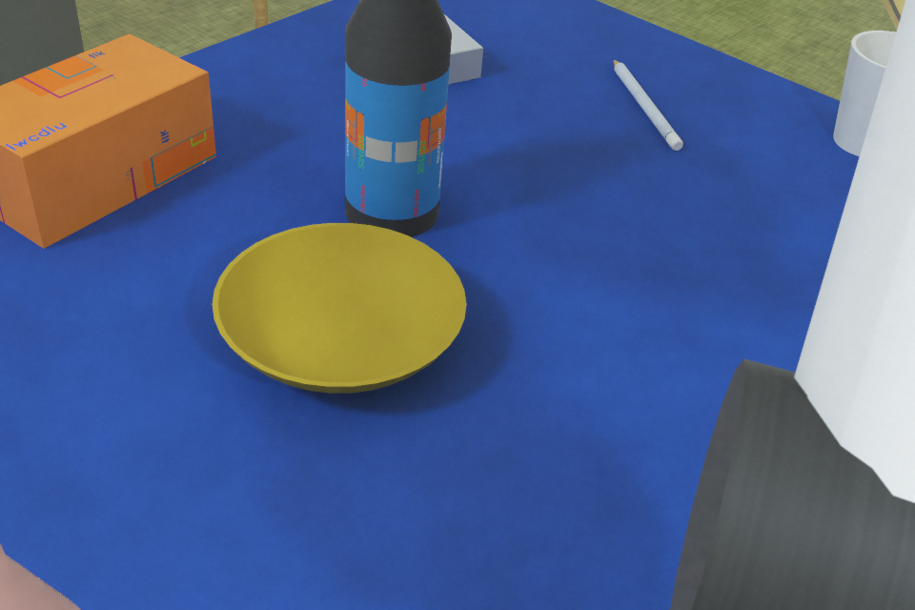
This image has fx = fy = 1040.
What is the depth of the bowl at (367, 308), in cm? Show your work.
True size ~ 13.4 cm
Opposite edges: (213, 308), (465, 308)
Size in the image = 465 - 213 = 252 px
Depth = focal length * true size / size in the image = 1040 * 13.4 / 252 = 55.3 cm
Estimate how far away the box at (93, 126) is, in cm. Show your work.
True size ~ 9.8 cm
Opposite edges: (59, 62), (133, 200)
Size in the image = sqrt((133 - 59)**2 + (200 - 62)**2) = 157 px
Depth = focal length * true size / size in the image = 1040 * 9.8 / 157 = 64.9 cm
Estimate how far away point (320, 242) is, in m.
0.605
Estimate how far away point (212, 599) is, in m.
0.447
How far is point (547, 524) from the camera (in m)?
0.490
